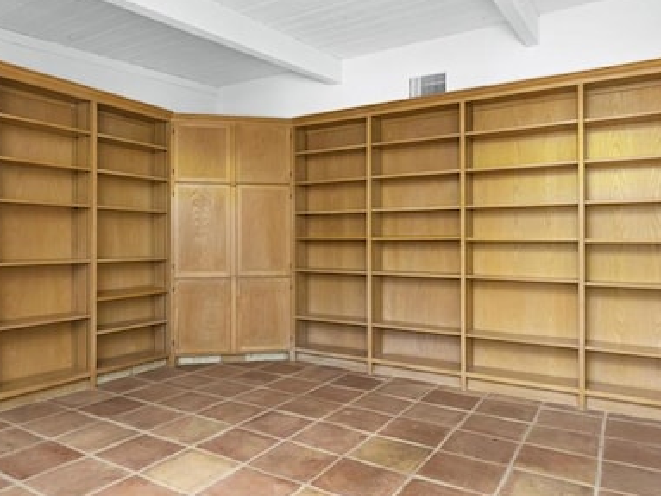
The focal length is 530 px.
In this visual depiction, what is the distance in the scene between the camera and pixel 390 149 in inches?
205

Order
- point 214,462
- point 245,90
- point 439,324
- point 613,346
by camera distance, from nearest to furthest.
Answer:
point 214,462 → point 613,346 → point 439,324 → point 245,90

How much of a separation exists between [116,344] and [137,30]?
2.86m

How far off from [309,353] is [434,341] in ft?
4.08

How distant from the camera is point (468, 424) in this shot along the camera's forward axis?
373 centimetres

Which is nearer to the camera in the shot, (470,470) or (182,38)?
(470,470)

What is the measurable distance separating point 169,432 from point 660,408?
3.37 metres

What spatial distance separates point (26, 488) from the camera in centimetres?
254

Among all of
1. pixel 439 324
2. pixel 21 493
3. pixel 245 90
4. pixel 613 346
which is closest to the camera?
pixel 21 493

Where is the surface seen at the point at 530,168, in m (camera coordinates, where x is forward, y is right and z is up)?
(4.44, 1.59, 0.64)

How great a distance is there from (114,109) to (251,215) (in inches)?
64.1

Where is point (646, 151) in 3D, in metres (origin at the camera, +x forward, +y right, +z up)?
(4.14, 2.30, 0.71)

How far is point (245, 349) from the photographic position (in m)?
5.27

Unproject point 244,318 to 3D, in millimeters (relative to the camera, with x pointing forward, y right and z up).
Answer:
(5280, -889, -719)

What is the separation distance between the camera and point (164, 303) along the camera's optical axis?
17.0 feet

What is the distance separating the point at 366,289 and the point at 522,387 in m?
1.57

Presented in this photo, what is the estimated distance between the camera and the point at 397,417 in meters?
3.82

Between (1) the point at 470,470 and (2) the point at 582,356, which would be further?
(2) the point at 582,356

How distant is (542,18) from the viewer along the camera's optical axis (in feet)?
14.6

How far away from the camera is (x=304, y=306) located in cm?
561

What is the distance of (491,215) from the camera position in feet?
15.4

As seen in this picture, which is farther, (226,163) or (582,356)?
(226,163)

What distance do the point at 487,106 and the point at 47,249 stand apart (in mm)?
3938
